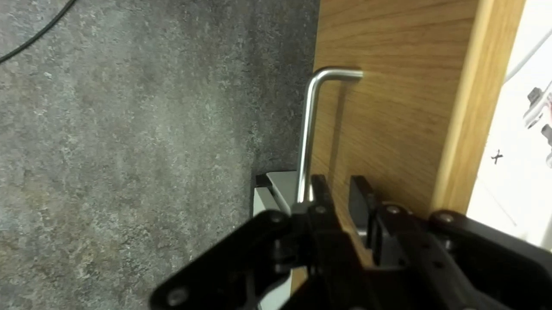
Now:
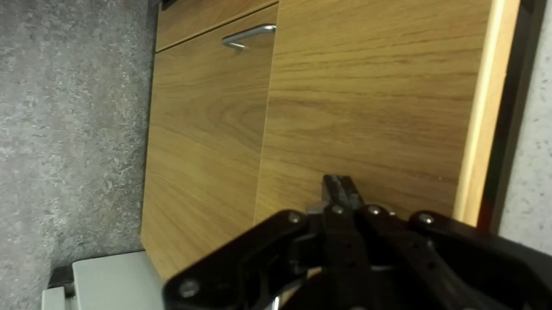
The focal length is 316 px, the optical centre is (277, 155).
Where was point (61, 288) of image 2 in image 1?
[266, 188]
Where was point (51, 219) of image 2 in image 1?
[252, 138]
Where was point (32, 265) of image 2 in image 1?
[240, 171]
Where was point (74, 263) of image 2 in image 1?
[267, 173]
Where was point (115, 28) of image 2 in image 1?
out of view
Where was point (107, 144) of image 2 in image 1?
[291, 77]
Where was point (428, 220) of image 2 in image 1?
on the gripper
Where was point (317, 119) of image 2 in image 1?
out of view
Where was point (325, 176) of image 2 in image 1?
moved
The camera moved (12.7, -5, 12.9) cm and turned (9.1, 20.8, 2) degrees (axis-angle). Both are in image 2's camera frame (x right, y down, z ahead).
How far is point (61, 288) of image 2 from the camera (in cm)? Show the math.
Same point in image 1: (266, 188)
Lens distortion: small
Without the rotation = (266, 188) rotated by (-9.1, -20.8, -2) degrees = (144, 248)
Disparity in x = 144 − 61 = 83 px
Pixels from centre = 144 − 277 = -133 px
Depth = (focal length × move right − pixels from centre × move ahead) / disparity = (316 × 12.7 − (-133) × 12.9) / 83 = (4013.2 − (-1715.7)) / 83 = 5728.9 / 83 = 69.0 cm
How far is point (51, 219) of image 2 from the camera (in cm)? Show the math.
Same point in image 1: (252, 138)
Lens distortion: small
Without the rotation = (252, 138) rotated by (-9.1, -20.8, -2) degrees = (127, 193)
Disparity in x = 127 − 51 = 76 px
Pixels from centre = 127 − 277 = -150 px
Depth = (focal length × move right − pixels from centre × move ahead) / disparity = (316 × 12.7 − (-150) × 12.9) / 76 = (4013.2 − (-1935)) / 76 = 5948.2 / 76 = 78.3 cm
